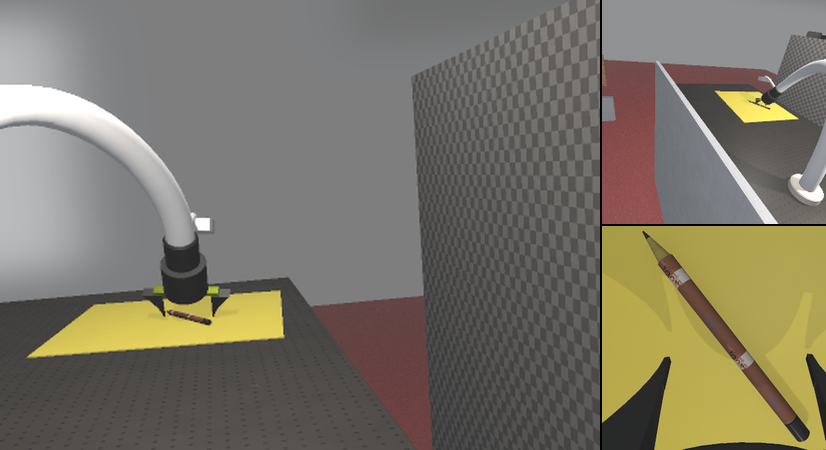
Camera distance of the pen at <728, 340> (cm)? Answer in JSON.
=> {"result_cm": 13.1}
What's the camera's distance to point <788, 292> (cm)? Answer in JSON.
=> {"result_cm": 12.8}
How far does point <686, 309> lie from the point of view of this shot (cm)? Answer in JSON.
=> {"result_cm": 14.1}
